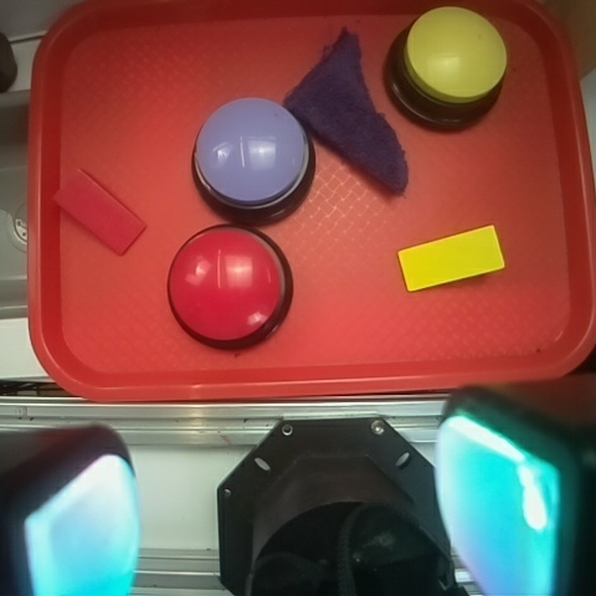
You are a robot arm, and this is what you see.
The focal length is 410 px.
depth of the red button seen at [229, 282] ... 26.0 cm
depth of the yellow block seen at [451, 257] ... 28.6 cm
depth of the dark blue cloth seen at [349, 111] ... 28.7 cm
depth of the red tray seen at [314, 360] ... 29.4 cm
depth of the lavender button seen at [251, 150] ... 25.9 cm
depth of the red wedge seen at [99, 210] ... 28.4 cm
